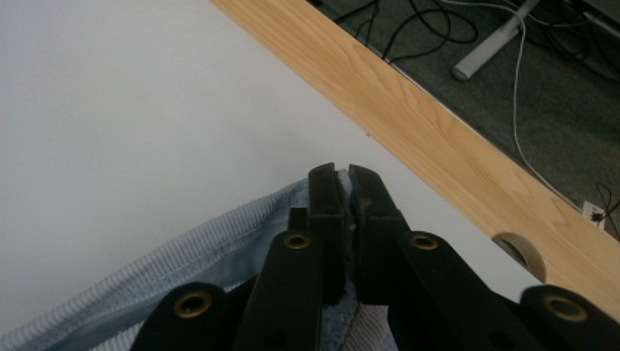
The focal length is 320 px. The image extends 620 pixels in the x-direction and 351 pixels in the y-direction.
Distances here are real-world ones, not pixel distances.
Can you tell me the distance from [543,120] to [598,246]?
1.17 m

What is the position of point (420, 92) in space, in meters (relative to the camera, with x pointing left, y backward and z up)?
(-0.110, -0.314, 0.081)

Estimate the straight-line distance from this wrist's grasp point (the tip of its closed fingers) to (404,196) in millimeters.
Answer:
140

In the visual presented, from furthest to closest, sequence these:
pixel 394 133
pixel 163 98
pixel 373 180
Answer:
pixel 394 133 > pixel 163 98 > pixel 373 180

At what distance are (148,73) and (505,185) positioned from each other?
315mm

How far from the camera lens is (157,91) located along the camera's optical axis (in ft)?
0.80

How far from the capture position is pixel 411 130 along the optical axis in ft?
0.95

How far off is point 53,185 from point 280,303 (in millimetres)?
216

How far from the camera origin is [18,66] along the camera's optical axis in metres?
0.23

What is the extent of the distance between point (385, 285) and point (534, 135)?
4.473ft

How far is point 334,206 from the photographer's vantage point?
84 mm

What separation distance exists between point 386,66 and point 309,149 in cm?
14.4

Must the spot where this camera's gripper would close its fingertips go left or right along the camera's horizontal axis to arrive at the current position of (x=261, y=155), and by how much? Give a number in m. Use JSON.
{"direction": "left", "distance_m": 0.044}

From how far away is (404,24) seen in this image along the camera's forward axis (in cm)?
131.3

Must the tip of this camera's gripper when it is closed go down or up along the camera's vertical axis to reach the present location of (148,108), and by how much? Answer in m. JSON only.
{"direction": "up", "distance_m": 0.056}

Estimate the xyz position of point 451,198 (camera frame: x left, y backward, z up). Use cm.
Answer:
(-11.9, -26.7, -1.9)

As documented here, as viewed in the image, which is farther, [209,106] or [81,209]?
[209,106]

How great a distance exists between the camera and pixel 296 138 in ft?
0.80

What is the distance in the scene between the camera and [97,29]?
259 mm

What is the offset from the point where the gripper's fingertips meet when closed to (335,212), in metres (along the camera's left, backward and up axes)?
(0.002, 0.031, -0.003)

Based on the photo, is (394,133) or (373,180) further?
(394,133)

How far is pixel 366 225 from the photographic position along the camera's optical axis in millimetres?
78

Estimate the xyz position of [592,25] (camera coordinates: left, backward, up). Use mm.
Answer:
(-1381, -1542, 728)

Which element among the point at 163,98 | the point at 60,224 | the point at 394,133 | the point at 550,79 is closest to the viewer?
the point at 60,224

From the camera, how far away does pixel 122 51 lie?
0.25 metres

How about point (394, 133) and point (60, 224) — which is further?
point (394, 133)

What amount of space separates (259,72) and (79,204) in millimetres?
162
